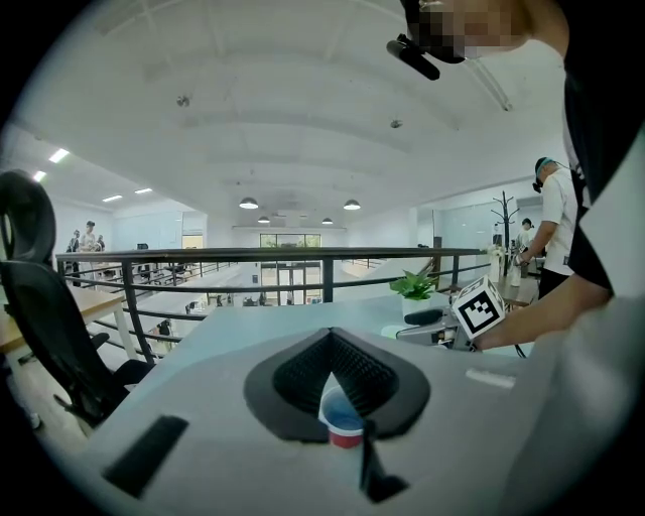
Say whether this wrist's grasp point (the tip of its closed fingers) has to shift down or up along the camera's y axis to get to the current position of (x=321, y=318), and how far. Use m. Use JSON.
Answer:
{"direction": "down", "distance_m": 0.197}

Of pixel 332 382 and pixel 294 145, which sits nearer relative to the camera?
pixel 332 382

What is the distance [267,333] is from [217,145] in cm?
457.5

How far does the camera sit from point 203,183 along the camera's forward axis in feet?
11.15

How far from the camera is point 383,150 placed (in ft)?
11.10

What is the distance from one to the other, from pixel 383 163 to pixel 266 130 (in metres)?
3.27

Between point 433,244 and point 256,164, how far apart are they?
5.25 metres

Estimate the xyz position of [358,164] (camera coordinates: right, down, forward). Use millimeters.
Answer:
(931, -2715, 4118)

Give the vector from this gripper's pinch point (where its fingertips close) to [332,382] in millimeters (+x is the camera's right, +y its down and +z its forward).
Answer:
(2, 209, 152)

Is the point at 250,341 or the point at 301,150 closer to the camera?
the point at 250,341

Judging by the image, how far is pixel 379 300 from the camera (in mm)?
776

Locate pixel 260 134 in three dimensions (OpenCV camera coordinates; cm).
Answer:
(-152.2, -277.7, 279.0)

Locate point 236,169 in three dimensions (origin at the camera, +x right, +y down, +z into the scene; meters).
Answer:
(-2.789, -2.644, 3.930)

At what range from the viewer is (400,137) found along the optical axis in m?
2.84

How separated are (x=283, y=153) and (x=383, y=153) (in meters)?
2.67

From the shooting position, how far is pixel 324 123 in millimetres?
2621

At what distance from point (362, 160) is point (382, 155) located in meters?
0.59

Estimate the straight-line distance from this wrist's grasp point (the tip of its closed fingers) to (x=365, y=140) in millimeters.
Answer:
4215

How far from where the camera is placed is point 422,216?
4.86 meters

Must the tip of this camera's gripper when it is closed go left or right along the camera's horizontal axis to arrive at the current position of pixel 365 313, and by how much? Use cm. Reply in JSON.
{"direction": "right", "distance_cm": 15.3}

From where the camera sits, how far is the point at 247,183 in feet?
15.14

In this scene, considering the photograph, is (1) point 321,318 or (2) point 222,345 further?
(1) point 321,318

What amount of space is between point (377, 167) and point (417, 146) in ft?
4.56

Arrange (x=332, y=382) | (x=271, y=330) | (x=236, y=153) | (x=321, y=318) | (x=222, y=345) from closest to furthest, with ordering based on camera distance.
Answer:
(x=332, y=382) < (x=222, y=345) < (x=271, y=330) < (x=321, y=318) < (x=236, y=153)

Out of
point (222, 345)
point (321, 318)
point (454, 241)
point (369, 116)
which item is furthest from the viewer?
point (454, 241)

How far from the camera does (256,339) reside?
41.0 centimetres

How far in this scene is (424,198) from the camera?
3546 mm
